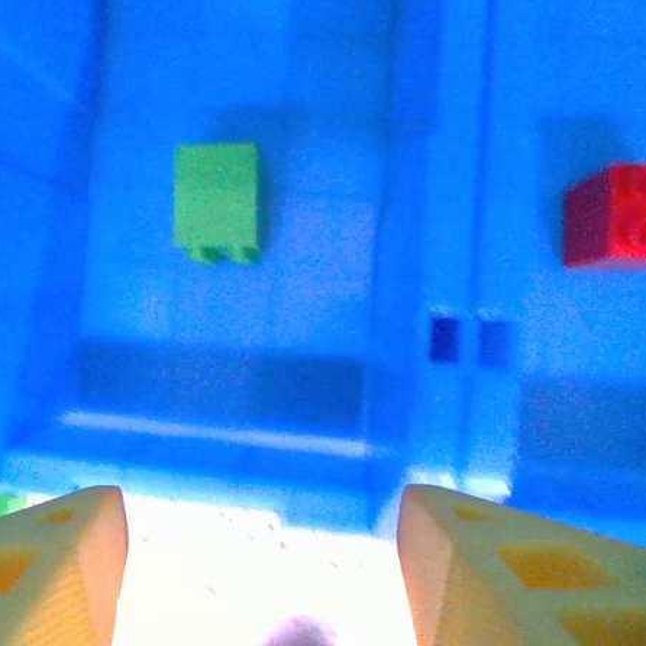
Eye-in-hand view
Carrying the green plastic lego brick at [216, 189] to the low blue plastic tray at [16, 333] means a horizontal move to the left in the frame.
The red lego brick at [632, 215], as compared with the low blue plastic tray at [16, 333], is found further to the right in the image.
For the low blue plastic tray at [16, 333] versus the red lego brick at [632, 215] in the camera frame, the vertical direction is down.
